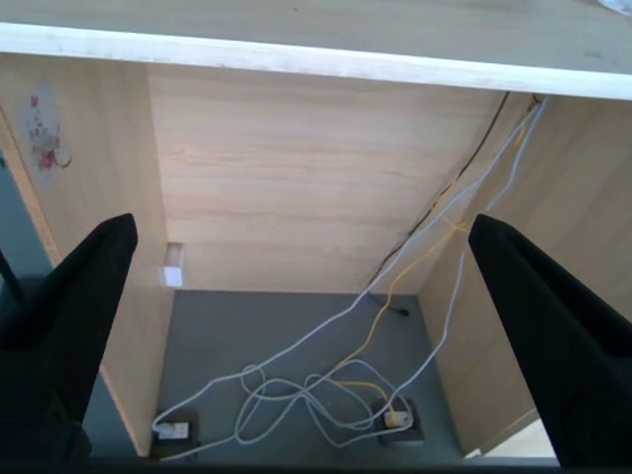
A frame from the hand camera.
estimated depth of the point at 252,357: 112.6 cm
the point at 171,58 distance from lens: 26.7 cm
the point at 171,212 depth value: 100.1 cm
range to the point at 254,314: 120.7 cm
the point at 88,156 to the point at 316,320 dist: 85.3 cm
